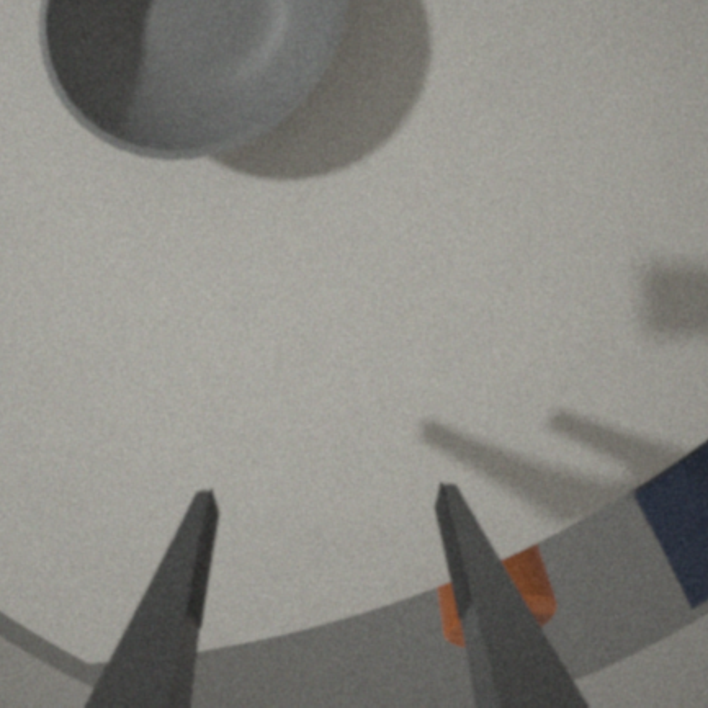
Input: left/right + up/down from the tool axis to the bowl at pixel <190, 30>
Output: left 4.4 cm, up 12.4 cm
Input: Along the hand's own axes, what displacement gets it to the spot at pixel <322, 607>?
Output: left 0.0 cm, down 22.4 cm, forward 7.0 cm
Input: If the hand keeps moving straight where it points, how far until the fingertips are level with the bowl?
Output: 8.0 cm
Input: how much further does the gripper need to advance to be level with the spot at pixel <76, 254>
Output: 8.4 cm
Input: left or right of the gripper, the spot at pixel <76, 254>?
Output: left
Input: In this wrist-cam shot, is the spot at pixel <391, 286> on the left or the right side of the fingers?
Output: right
